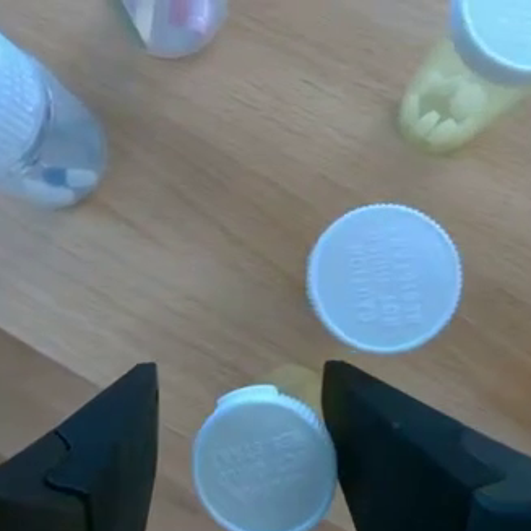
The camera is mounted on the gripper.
Please state the horizontal and vertical adjustment that aligns the gripper's axis with the white-capped medicine bottle near column 518, row 43. [centimetres]
4.5 right / 6.5 up
